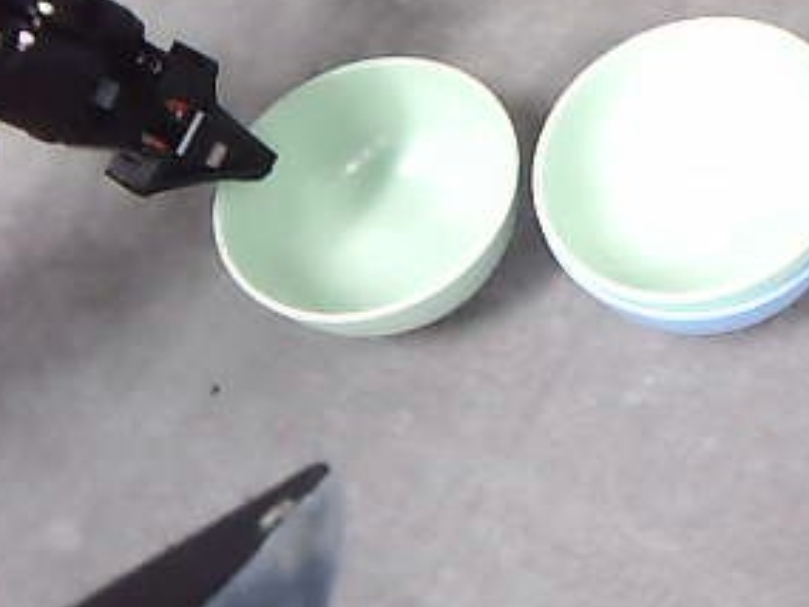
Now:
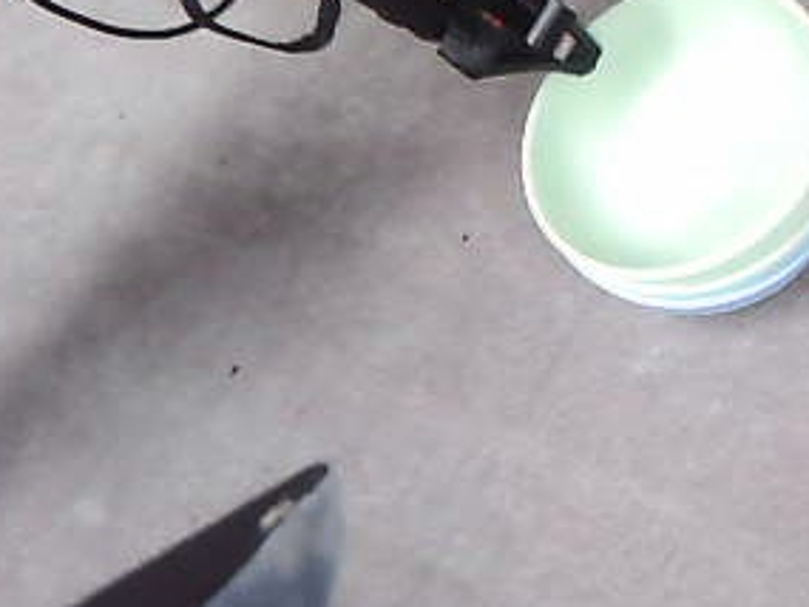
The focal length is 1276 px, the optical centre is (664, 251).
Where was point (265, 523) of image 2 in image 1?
on the gripper
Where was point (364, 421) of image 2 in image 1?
[348, 447]
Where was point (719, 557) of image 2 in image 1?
[712, 599]
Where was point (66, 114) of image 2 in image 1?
hidden
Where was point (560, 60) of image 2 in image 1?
moved
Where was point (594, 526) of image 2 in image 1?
[584, 563]
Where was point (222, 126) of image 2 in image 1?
hidden
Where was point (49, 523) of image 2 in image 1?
[21, 546]
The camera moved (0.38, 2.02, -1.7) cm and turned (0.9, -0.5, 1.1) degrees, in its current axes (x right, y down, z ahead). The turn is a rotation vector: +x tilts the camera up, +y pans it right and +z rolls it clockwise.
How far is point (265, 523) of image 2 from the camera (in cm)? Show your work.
In image 1: it moves with the camera, so can't triangulate
Depth by eye ≈ 11.0 cm
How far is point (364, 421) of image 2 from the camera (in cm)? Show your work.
In image 1: (348, 447)
Lens distortion: small
With the camera's turn undone = (348, 447) rotated by (-0.9, 0.5, -1.1) degrees = (363, 473)
Parallax in y = 473 - 421 = 52 px
Pixels from centre = 473 - 251 = 222 px
Depth = (focal length × move down - pixels from centre × move ahead) / parallax = (1276 × 2.02 - 222 × (-1.7)) / 52 = (2577.52 - (-377.4)) / 52 = 2954.92 / 52 = 56.8 cm
